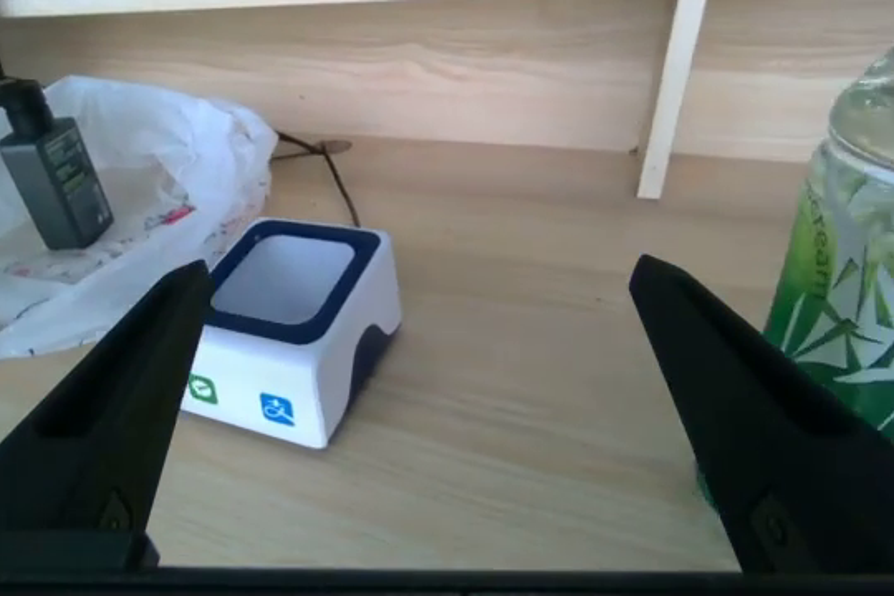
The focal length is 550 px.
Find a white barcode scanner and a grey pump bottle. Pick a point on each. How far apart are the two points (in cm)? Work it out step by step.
White barcode scanner: at (292, 336), depth ≈ 26.7 cm
Grey pump bottle: at (53, 166), depth ≈ 44.7 cm
Offset across the image ≈ 26.0 cm
Depth offset = 44.7 - 26.7 = 18.0 cm
Total distance = sqrt(offset across the image^2 + depth offset^2) = sqrt(26.0^2 + 18.0^2) = 31.6 cm
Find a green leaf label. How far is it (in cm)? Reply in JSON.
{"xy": [851, 283], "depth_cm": 14.9}
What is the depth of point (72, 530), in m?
0.064
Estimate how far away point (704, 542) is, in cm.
22.9
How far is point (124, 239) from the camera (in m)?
0.491
